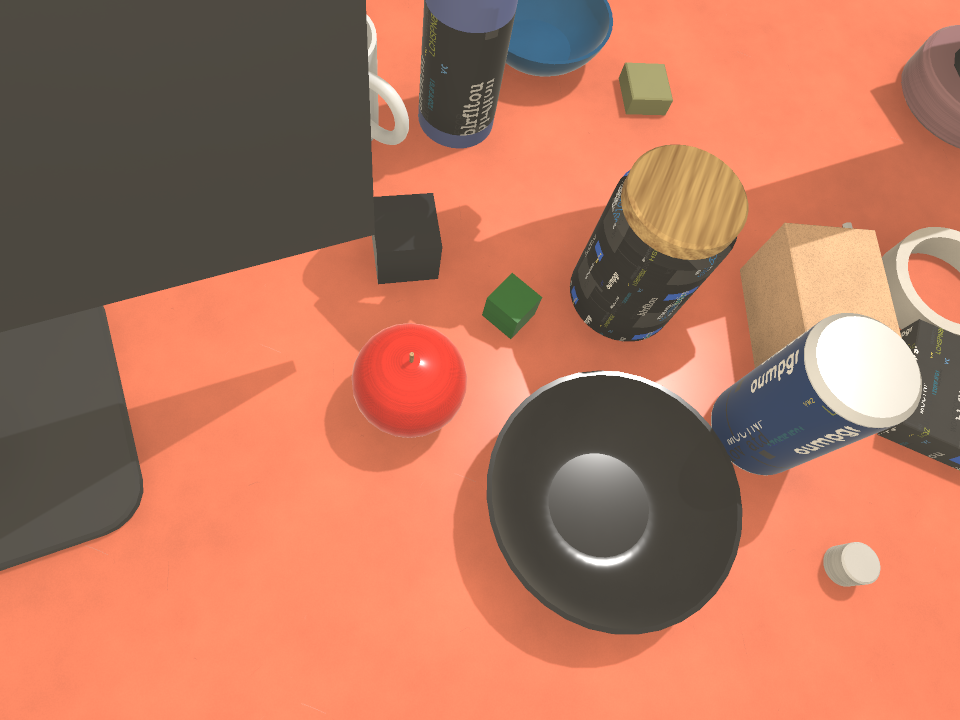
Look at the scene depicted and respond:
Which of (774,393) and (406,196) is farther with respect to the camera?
(406,196)

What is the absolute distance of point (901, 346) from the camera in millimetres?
362

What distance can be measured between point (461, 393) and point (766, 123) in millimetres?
384

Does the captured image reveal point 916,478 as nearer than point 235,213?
No

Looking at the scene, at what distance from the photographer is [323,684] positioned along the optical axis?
0.38 m

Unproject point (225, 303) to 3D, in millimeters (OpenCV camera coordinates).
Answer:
(-173, -38, 454)

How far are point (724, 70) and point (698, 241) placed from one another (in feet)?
1.03

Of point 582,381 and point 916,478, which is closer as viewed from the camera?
point 582,381

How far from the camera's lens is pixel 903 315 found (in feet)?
1.66

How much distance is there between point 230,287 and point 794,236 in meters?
0.39

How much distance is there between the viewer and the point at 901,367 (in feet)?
1.17

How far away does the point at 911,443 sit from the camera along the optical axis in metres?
0.47

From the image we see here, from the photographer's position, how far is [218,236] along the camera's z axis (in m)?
0.31

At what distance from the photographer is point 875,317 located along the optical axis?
436 mm

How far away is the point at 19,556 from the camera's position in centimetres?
37.2

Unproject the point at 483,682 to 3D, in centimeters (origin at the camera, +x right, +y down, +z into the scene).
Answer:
(0.2, 18.6, 38.6)

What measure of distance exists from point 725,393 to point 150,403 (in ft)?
1.23
